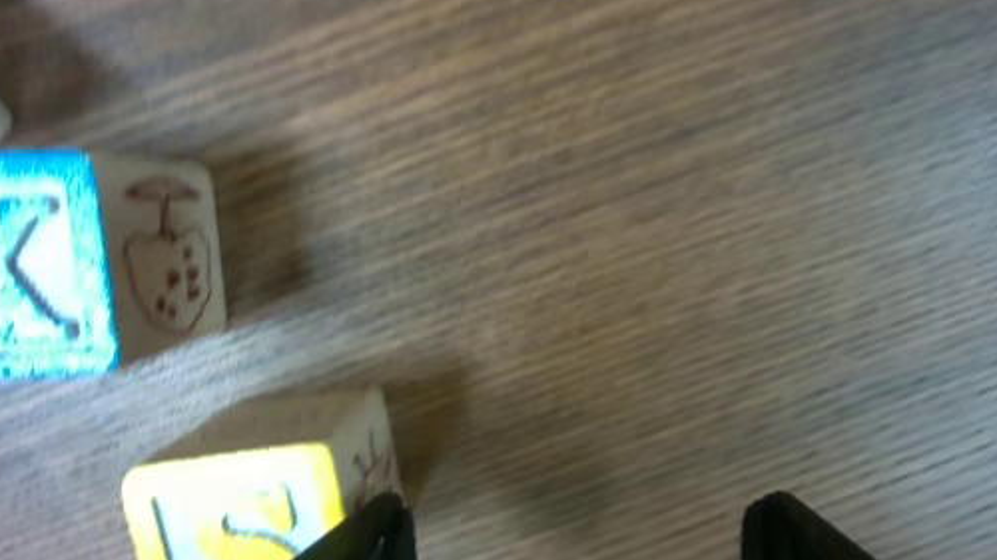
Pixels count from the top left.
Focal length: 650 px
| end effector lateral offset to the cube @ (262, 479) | 1.8 inches to the left |
